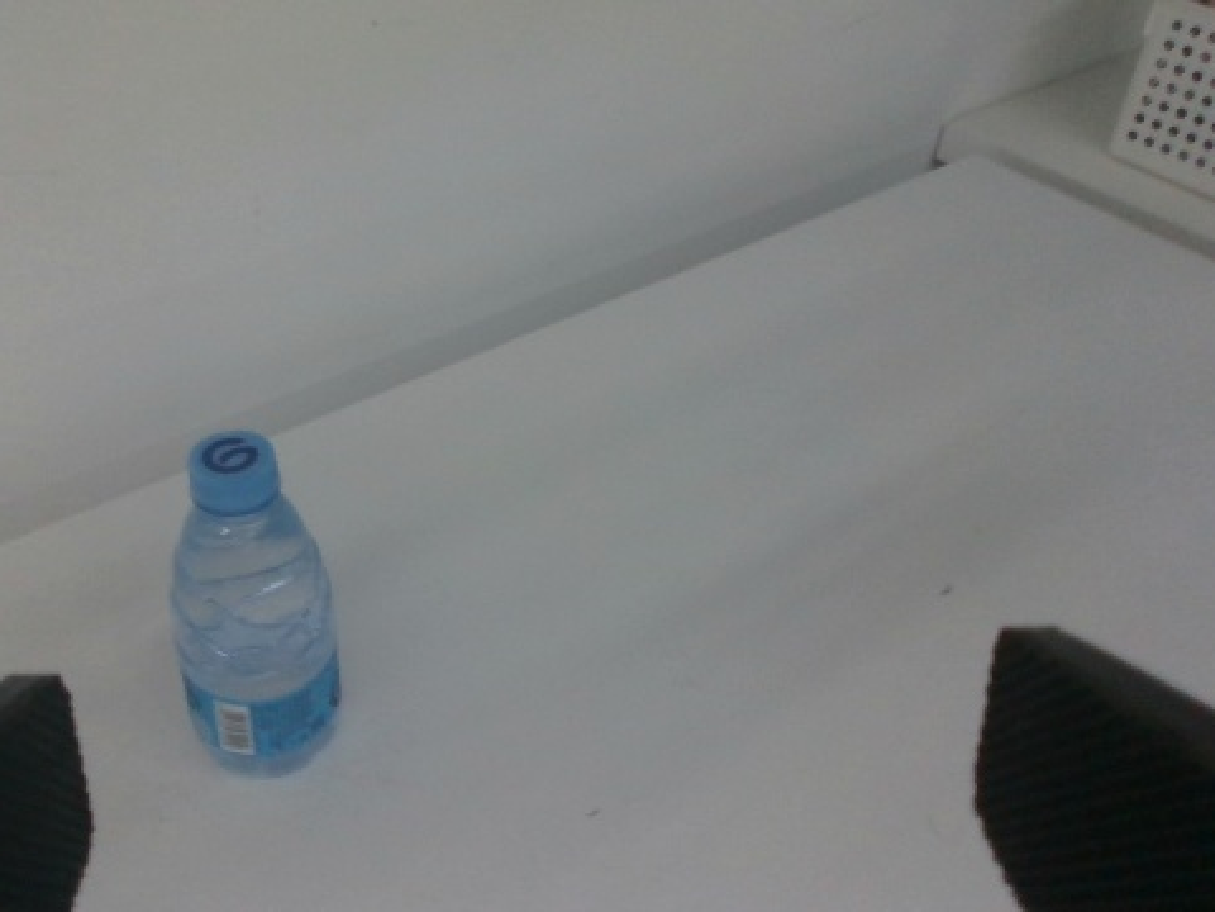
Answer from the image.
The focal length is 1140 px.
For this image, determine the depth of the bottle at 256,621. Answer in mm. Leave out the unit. 444
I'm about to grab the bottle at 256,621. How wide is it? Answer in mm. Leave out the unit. 61
